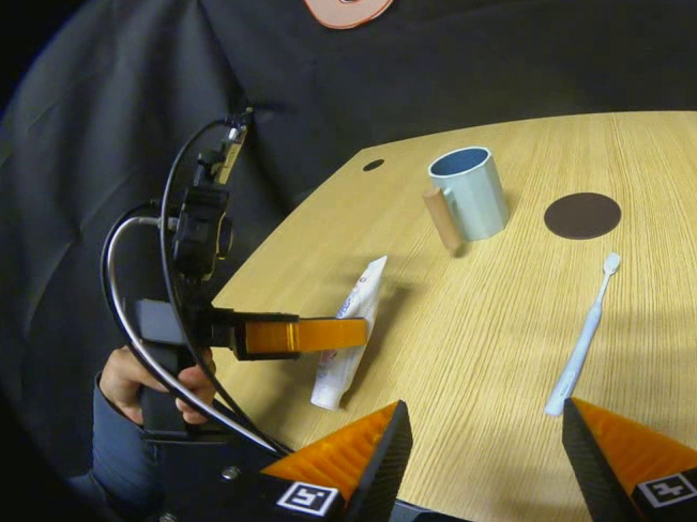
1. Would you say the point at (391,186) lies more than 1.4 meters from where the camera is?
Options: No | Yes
No
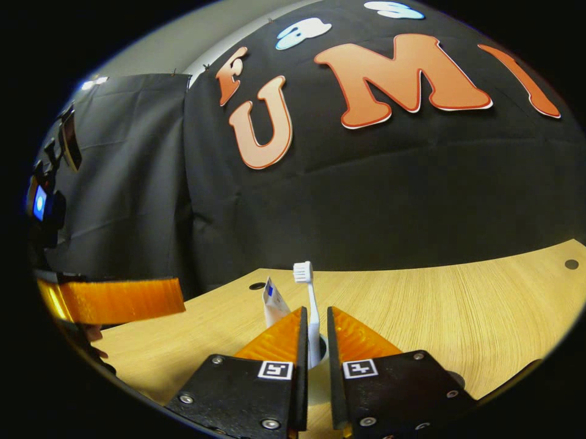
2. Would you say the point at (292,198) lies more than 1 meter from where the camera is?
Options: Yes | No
No
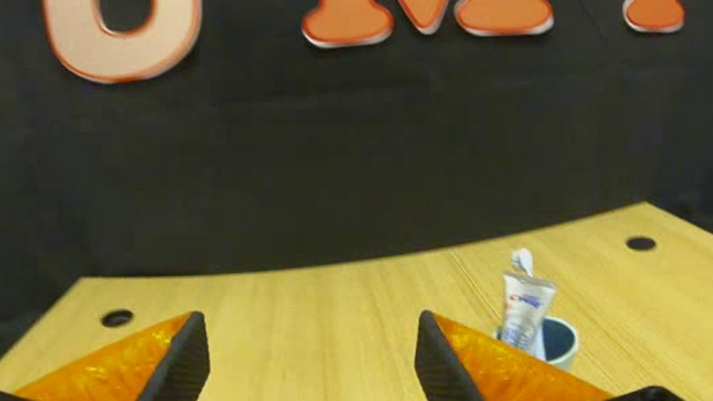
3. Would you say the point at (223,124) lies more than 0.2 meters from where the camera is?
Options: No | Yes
Yes
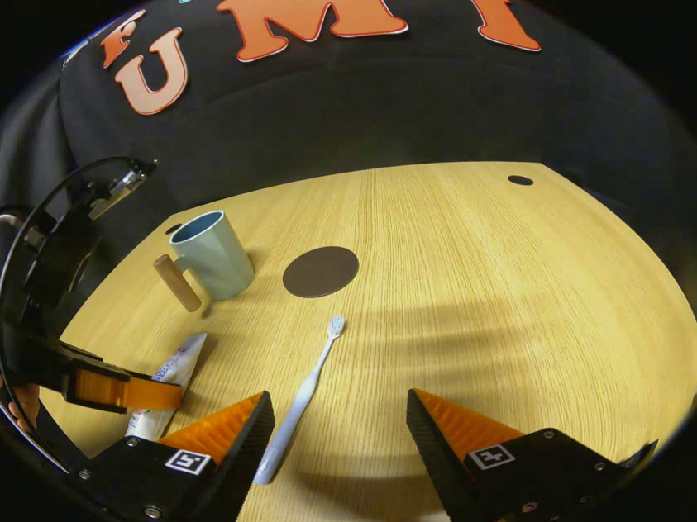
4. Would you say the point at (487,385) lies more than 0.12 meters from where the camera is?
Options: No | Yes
Yes
